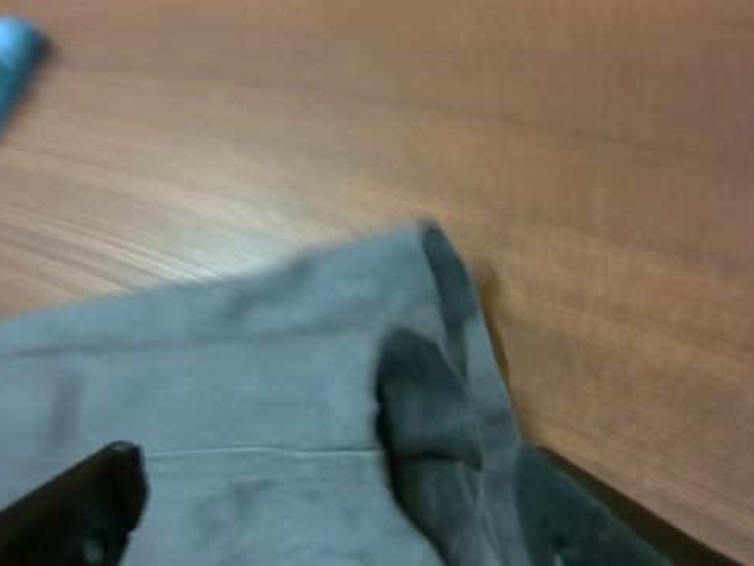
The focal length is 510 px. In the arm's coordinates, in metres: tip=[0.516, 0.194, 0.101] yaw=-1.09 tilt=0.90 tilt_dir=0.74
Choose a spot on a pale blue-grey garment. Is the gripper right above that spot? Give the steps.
Pale blue-grey garment: pixel (294, 379)
Going straight down, the gripper lands at: (418, 494)
Offset right in the image ≈ -0.052 m
Offset up in the image ≈ 0.046 m
Image right, in the arm's axes = (cos(yaw), sin(yaw)) = (cos(-1.09), sin(-1.09)) = (0.462, -0.887)
Image up, in the arm's axes = (-sin(yaw), cos(yaw)) = (0.887, 0.462)
Move = offset right × image right + offset up × image up = -0.052 × (0.462, -0.887) + 0.046 × (0.887, 0.462) = (0.017, 0.067) m
New position = tip + move = (0.516, 0.194) + (0.017, 0.067) = (0.533, 0.261) m
Length of the move = √(0.017² + 0.067²) = 0.069 m
Lined up (within 0.02 m)? 0.069 ≥ 0.02, so no
